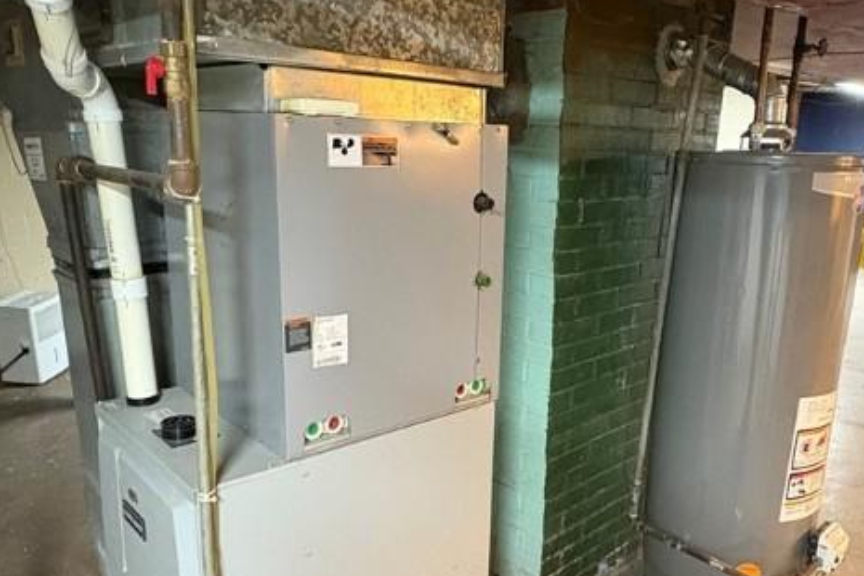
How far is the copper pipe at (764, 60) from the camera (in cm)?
217.0
